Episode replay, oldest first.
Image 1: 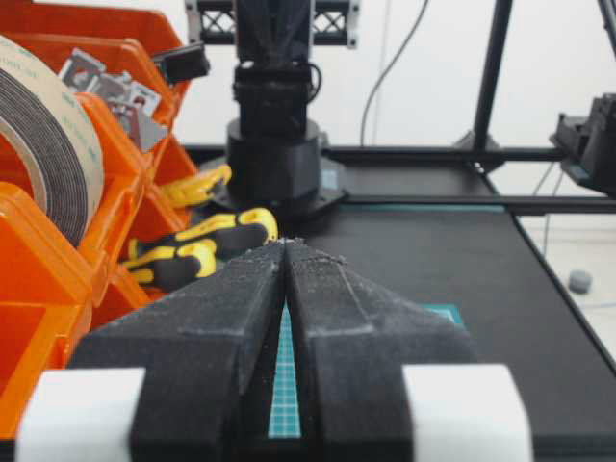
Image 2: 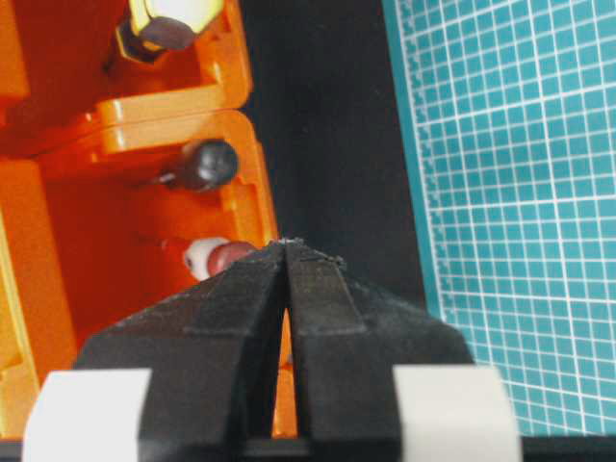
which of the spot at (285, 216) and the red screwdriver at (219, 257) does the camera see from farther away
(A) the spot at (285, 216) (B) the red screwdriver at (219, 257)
(A) the spot at (285, 216)
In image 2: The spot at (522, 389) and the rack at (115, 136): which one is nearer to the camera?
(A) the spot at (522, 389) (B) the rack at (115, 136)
(B) the rack at (115, 136)
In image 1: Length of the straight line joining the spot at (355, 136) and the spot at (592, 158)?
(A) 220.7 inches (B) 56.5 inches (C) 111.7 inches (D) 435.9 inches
(B) 56.5 inches
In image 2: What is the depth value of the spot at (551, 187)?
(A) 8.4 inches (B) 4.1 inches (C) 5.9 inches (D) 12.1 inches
(D) 12.1 inches
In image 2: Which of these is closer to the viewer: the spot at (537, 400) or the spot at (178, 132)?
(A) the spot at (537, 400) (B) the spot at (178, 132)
(B) the spot at (178, 132)
